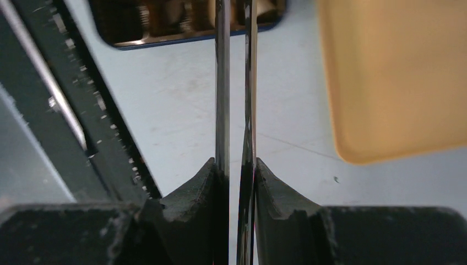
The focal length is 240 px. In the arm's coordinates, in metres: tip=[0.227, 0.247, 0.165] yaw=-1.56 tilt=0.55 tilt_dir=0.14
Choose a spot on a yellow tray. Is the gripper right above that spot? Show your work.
Yellow tray: pixel (394, 41)
Where the gripper would land: (245, 105)
Gap right in the image: about 0.164 m
Gap up in the image: about 0.073 m
Image right, in the arm's axes = (cos(yaw), sin(yaw)) = (cos(-1.56), sin(-1.56)) = (0.011, -1.000)
Image up, in the arm's axes = (-sin(yaw), cos(yaw)) = (1.000, 0.011)
Move = gap right * image right + gap up * image up = 0.164 * (0.011, -1.000) + 0.073 * (1.000, 0.011) = (0.075, -0.163) m
Goal = tip + move = (0.227, 0.247) + (0.075, -0.163) = (0.302, 0.084) m
Distance to move = sqrt(0.075^2 + (-0.163)^2) = 0.179 m
Lined up (within 0.02 m)? 0.179 >= 0.02, so no
